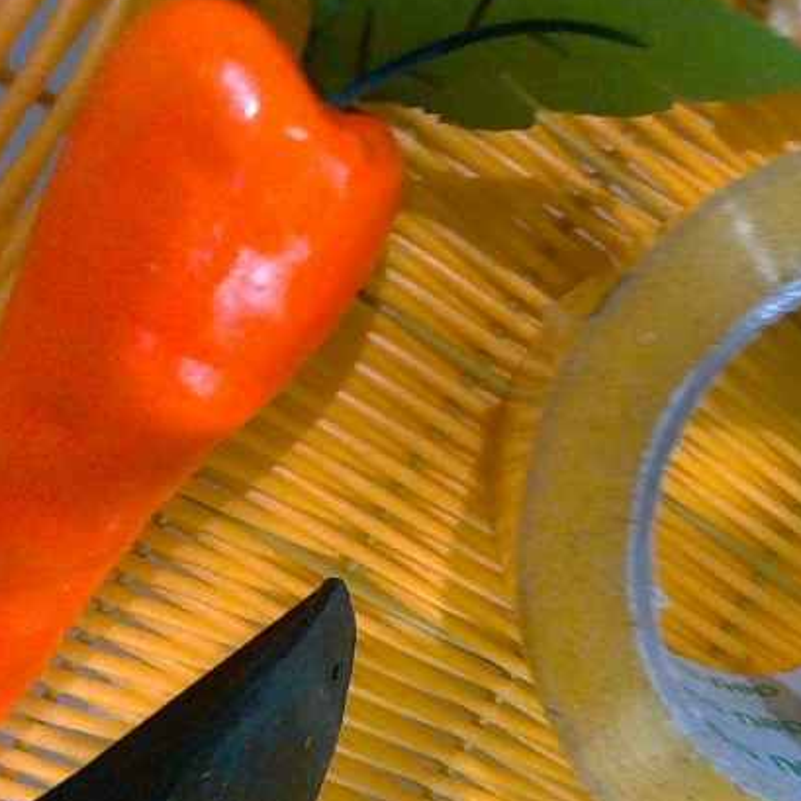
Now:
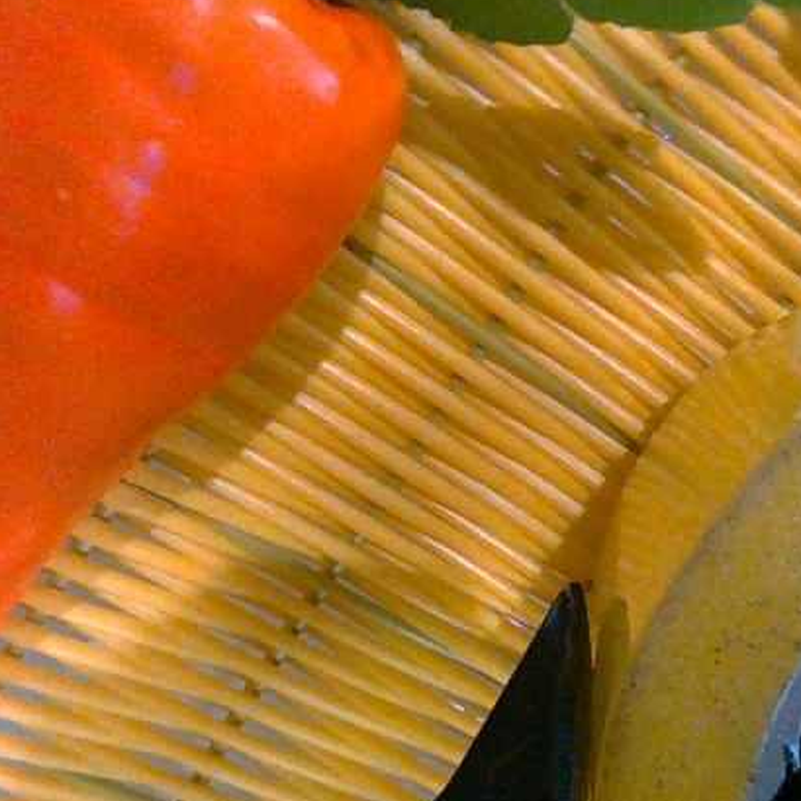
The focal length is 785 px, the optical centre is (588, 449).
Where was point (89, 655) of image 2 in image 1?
[147, 641]
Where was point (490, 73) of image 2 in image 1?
[474, 152]
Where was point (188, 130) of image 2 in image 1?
[240, 215]
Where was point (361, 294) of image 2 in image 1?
[369, 335]
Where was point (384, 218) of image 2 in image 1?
[389, 272]
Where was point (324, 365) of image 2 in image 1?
[340, 394]
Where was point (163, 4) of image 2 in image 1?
[224, 129]
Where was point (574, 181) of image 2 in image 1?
[545, 235]
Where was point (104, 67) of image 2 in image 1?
[181, 173]
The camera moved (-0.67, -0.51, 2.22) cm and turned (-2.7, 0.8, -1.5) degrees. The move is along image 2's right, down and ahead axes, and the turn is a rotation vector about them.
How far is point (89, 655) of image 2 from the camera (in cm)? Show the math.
In image 1: (147, 641)
Lens distortion: small
Corrected for the turn = (147, 641) rotated by (2.7, -0.8, 1.5) degrees = (133, 592)
Disparity in y = 592 − 655 = -63 px
Pixels from centre = 592 − 449 = 143 px
Depth = (focal length × move down − pixels from centre × move ahead) ÷ disparity = (785 × (-0.51) − 143 × 2.22) ÷ (-63) = (-400.35 − 317.46) ÷ (-63) = -717.81 ÷ (-63) = 11.4 cm
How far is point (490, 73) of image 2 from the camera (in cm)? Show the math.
In image 1: (474, 152)
Lens distortion: small
Corrected for the turn = (474, 152) rotated by (2.7, -0.8, 1.5) degrees = (469, 105)
Disparity in y = 105 − 73 = 32 px
Pixels from centre = 105 − 449 = -344 px
Depth = (focal length × move down − pixels from centre × move ahead) ÷ disparity = (785 × (-0.51) − (-344) × 2.22) ÷ 32 = (-400.35 − (-763.68)) ÷ 32 = 363.33 ÷ 32 = 11.4 cm
